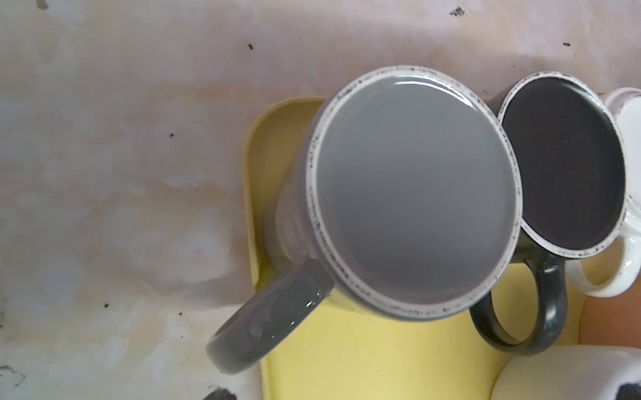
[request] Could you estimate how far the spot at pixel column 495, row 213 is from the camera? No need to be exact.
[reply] 127 mm
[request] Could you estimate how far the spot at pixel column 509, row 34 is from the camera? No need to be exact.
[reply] 280 mm
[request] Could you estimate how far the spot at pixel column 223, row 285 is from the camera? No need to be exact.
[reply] 219 mm
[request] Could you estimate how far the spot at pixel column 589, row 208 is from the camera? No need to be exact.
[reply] 156 mm
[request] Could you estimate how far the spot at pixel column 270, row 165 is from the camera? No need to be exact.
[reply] 228 mm
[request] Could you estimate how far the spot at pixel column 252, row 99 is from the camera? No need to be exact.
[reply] 236 mm
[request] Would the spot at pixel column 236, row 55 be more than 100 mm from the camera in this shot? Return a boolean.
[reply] true
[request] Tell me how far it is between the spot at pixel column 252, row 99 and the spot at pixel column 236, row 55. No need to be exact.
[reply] 25 mm
